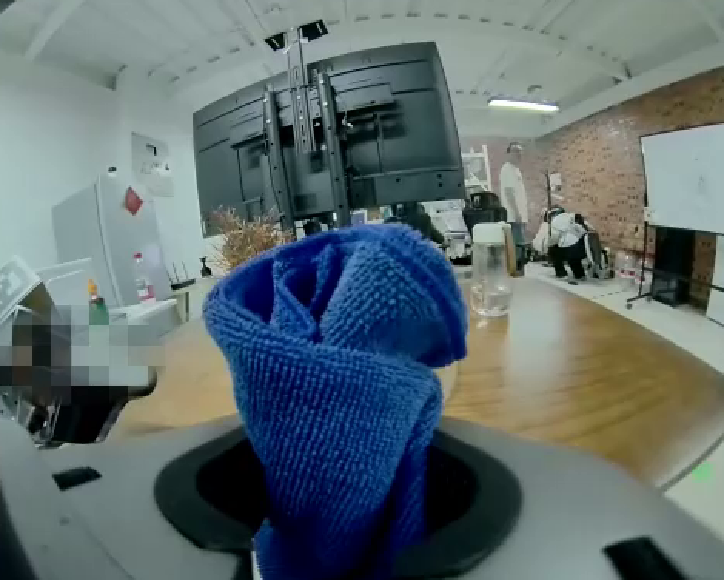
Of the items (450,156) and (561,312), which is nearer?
(561,312)

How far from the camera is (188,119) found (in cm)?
177.1

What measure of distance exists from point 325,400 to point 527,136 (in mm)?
4338

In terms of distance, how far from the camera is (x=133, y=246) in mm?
1035

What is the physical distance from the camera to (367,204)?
82.3cm

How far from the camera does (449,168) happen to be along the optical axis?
0.76 metres

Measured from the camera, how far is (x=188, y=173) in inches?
73.66

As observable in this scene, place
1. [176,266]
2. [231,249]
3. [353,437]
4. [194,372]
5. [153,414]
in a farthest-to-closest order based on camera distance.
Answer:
[176,266], [231,249], [194,372], [153,414], [353,437]

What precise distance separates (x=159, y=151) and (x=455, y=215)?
11.176ft

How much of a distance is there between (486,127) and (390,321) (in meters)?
4.08

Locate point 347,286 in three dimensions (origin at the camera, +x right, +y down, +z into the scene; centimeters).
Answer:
(-0.4, -0.1, 6.8)

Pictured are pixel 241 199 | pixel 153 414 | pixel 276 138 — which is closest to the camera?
pixel 153 414

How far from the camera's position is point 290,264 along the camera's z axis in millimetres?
77

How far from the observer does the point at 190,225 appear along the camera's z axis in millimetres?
1908

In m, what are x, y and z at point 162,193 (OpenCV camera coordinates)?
(-1.764, -0.877, 1.576)

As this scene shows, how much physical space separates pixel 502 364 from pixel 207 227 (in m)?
1.22

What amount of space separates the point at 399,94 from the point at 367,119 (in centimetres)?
15.8

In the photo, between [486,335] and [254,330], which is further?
[486,335]

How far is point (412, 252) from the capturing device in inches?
2.72

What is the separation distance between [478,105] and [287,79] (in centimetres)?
338.7

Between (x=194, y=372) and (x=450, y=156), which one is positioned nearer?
(x=194, y=372)

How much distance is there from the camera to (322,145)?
776 mm

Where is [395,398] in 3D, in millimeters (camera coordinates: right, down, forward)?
(10, 31, 63)
